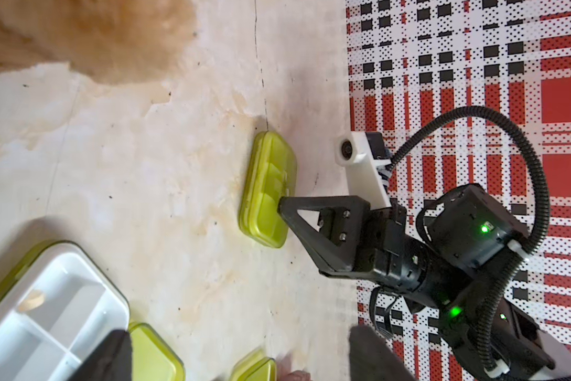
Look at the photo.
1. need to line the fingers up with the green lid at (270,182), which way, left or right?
Right.
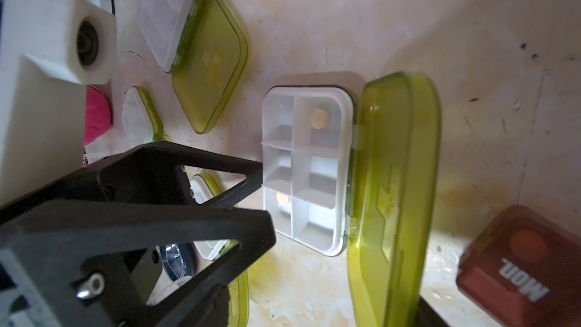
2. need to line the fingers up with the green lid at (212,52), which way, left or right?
Left.
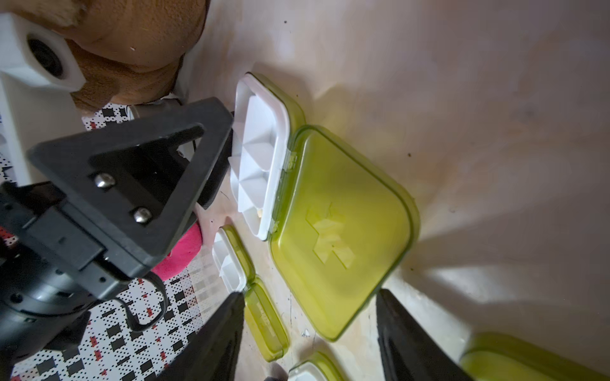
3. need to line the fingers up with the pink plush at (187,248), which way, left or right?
Left.
